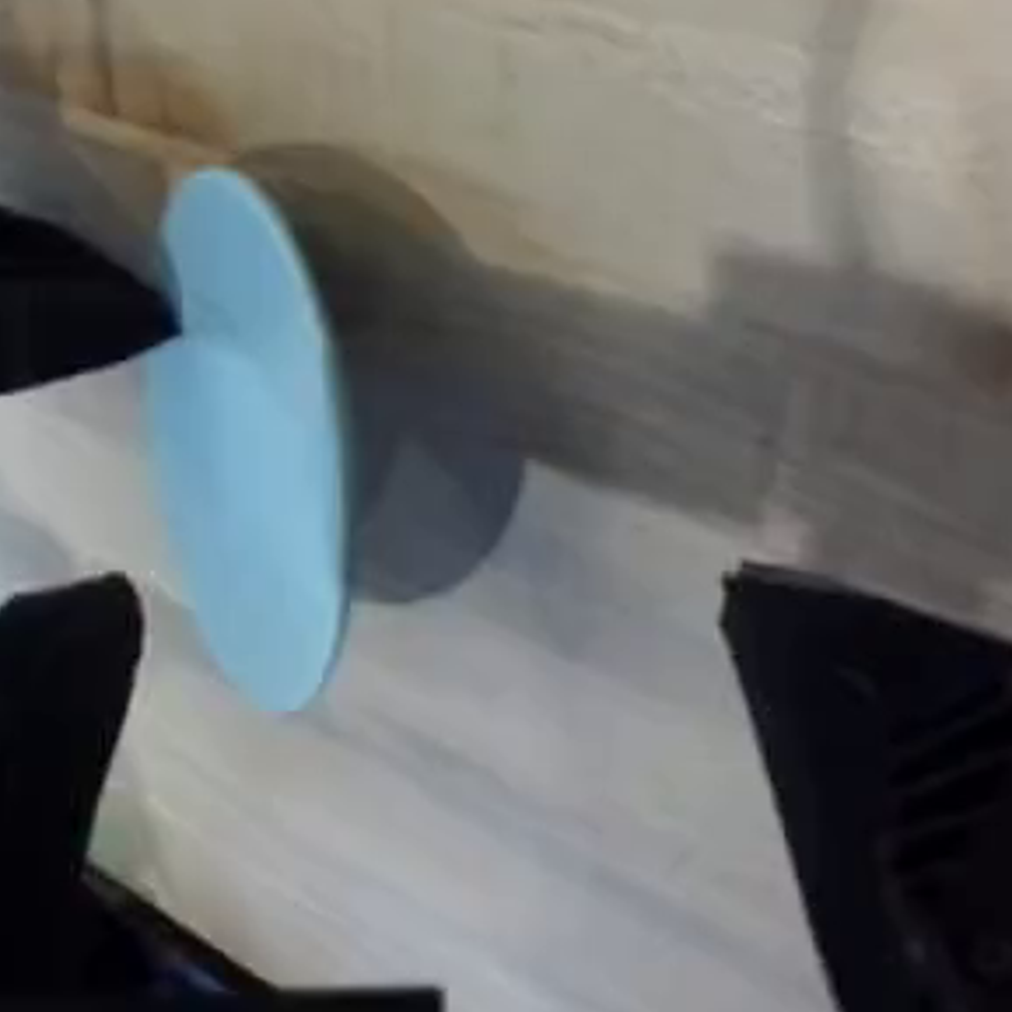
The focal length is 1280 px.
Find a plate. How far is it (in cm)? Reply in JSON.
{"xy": [250, 428], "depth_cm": 28.1}
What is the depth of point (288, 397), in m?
0.257
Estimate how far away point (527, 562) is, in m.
0.280
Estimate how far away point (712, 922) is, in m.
0.297
